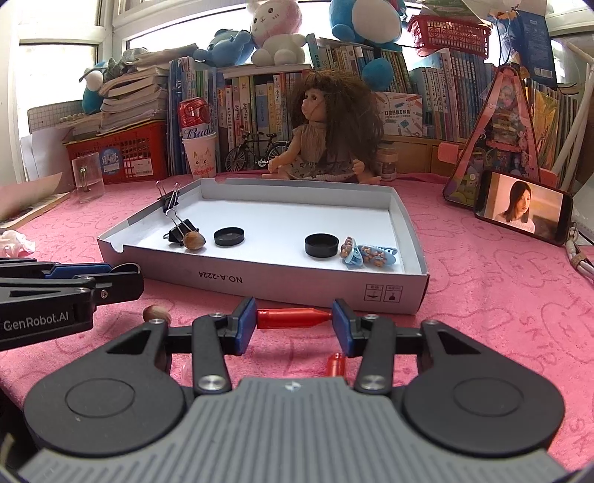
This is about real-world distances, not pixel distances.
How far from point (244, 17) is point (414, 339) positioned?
920 millimetres

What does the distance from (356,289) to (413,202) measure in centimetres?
29.3

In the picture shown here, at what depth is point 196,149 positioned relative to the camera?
1.809 ft

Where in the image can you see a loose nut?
(157, 314)

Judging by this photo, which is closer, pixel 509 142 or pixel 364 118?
pixel 509 142

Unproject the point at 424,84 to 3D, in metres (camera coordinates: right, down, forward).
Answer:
(0.295, -0.342, 0.505)

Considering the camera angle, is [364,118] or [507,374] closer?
[507,374]

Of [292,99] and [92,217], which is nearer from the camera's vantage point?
[92,217]

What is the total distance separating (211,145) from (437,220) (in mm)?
473

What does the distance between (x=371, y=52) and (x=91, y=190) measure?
72.0cm

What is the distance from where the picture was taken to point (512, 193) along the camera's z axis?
316 mm

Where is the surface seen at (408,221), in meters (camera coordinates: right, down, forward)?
(0.117, -0.015, 0.265)

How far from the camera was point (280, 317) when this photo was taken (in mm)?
139

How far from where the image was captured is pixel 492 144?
33.9cm

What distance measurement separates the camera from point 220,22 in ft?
2.159

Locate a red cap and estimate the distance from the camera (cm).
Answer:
[293,318], 14.1 cm

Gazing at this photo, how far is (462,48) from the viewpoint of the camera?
46.4 cm

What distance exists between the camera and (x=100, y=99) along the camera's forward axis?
22.77 inches

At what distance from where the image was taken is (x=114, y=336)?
0.165 metres
